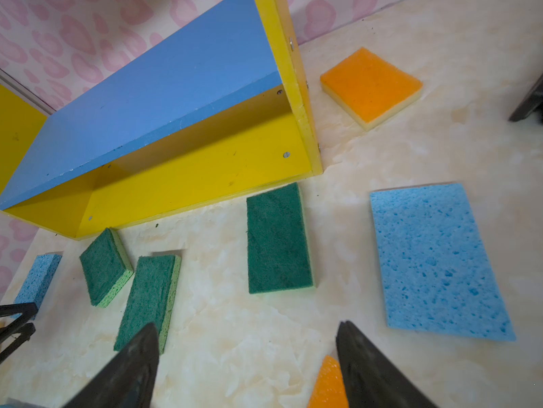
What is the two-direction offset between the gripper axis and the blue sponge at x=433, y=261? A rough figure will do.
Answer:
right: 16 cm, down: 4 cm
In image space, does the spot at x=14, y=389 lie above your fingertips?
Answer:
no
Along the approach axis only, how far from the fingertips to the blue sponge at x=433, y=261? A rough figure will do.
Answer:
9 cm
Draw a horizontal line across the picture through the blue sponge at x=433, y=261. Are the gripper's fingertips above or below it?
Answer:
below
